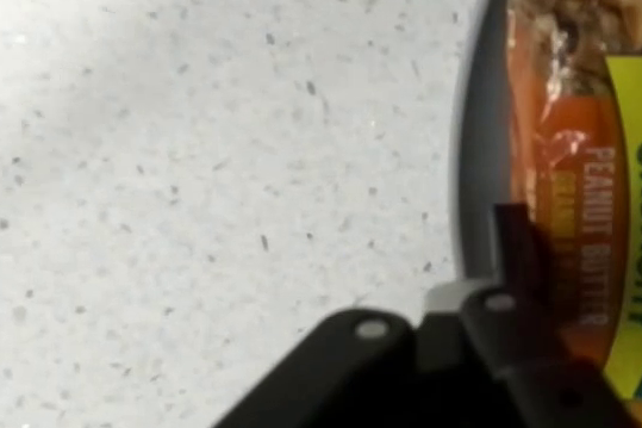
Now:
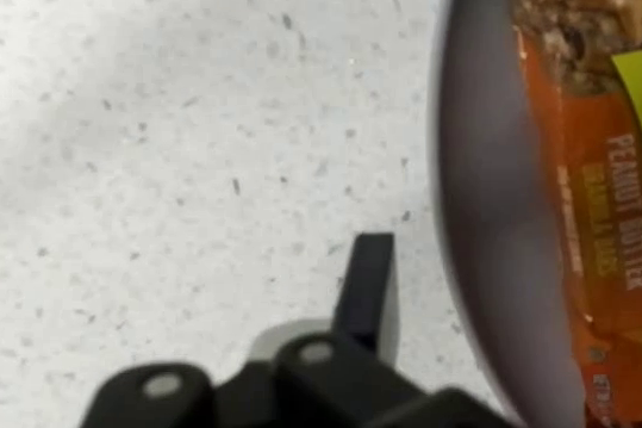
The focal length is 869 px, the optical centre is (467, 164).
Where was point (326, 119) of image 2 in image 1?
[350, 178]
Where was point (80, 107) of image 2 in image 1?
[114, 173]
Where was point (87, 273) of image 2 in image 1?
[123, 328]
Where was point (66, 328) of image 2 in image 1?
[103, 381]
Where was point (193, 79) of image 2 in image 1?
[222, 143]
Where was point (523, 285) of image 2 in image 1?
hidden
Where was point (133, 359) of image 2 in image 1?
[168, 408]
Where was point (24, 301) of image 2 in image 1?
[63, 356]
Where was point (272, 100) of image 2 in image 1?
[297, 161]
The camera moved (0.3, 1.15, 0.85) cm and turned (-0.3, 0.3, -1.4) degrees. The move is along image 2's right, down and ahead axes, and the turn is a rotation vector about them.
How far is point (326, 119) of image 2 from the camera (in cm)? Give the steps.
Match in image 1: (350, 178)
Lens distortion: small
Corrected for the turn = (350, 178) rotated by (0.3, -0.3, 1.4) degrees = (345, 171)
Shift in y = 171 - 119 = 52 px
Pixels from centre = 171 - 164 = 7 px
Depth = (focal length * move down - pixels from centre * move ahead) / shift = (869 * 1.15 - 7 * 0.85) / 52 = (999.35 - 5.95) / 52 = 993.4 / 52 = 19.1 cm
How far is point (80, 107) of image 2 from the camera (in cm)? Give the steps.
Match in image 1: (114, 173)
Lens distortion: small
Corrected for the turn = (114, 173) rotated by (0.3, -0.3, 1.4) degrees = (109, 160)
Shift in y = 160 - 107 = 53 px
Pixels from centre = 160 - 164 = -4 px
Depth = (focal length * move down - pixels from centre * move ahead) / shift = (869 * 1.15 - (-4) * 0.85) / 53 = (999.35 - (-3.4)) / 53 = 1002.75 / 53 = 18.9 cm
